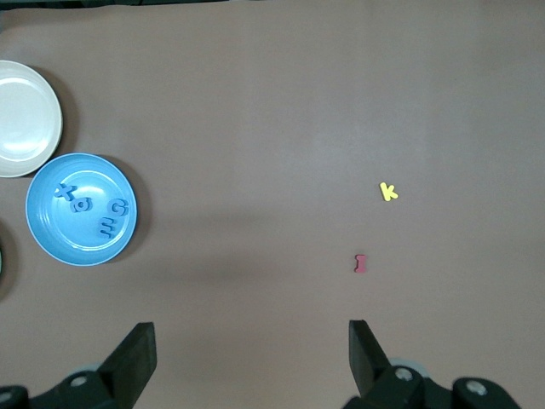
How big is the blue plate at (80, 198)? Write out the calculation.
True span: about 19.7 cm
Opposite edges: (81, 153), (81, 265)
Apparent span = 265 - 153 = 112 px
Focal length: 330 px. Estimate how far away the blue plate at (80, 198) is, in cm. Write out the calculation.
Depth = focal length * true span / apparent span = 330 * 19.7 / 112 = 58.0 cm
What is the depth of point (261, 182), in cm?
58.1
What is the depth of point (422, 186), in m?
0.57
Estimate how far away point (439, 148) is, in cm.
56.6
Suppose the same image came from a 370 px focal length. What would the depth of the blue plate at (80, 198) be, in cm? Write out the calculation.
Depth = focal length * true span / apparent span = 370 * 19.7 / 112 = 65.1 cm
